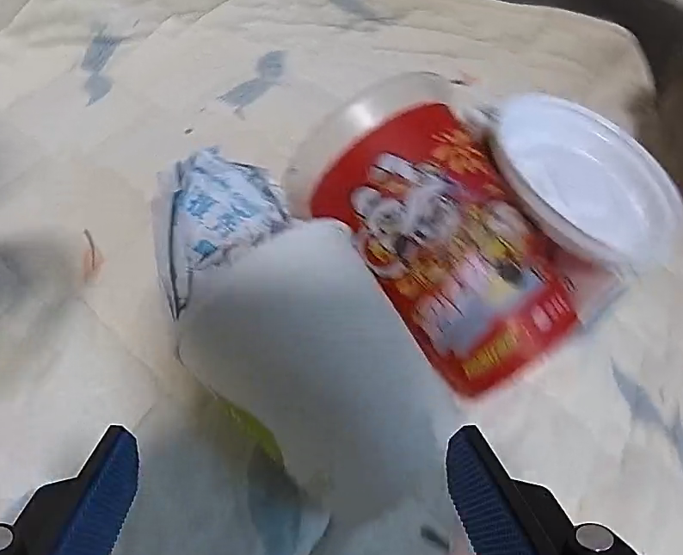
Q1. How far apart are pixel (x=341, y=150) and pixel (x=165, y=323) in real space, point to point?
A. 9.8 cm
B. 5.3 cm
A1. A

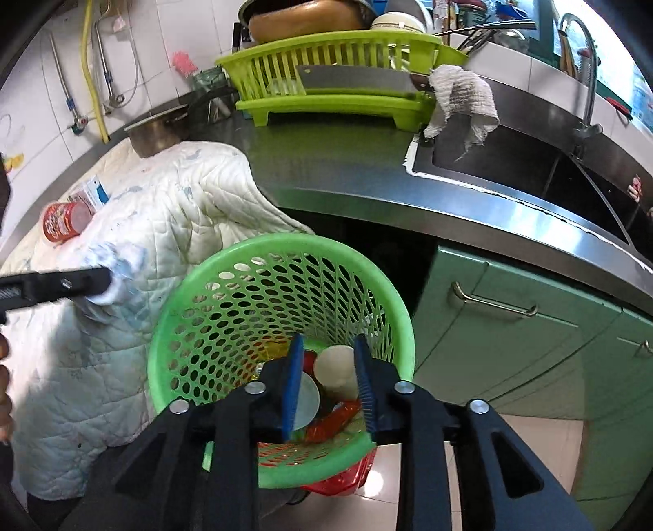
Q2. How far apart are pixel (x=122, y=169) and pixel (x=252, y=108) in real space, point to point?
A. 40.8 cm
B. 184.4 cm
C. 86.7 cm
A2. A

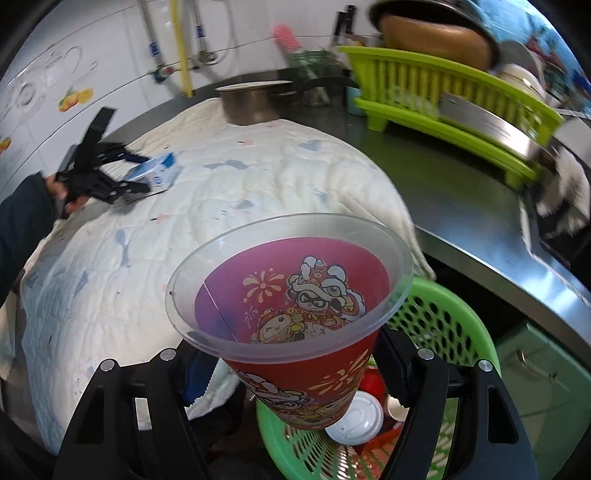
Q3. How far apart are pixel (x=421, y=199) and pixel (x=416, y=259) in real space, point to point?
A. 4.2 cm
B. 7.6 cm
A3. B

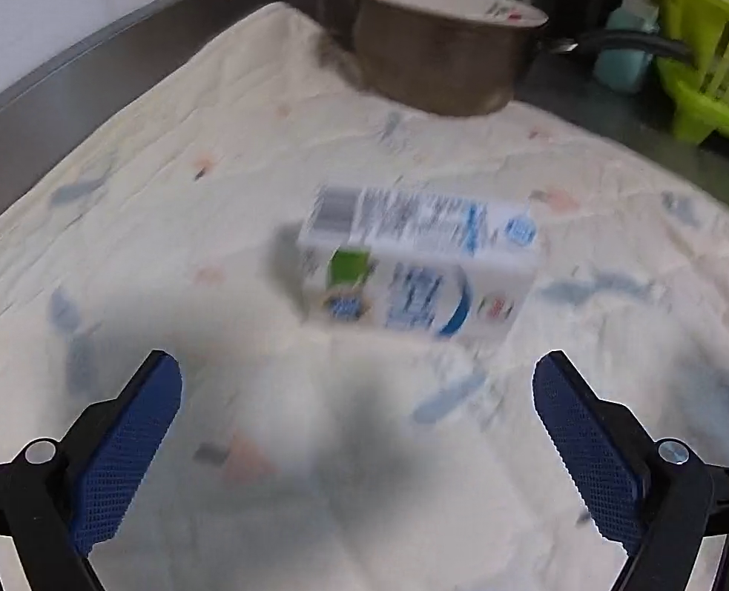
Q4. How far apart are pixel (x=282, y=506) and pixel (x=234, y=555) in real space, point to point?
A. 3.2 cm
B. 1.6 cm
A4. A

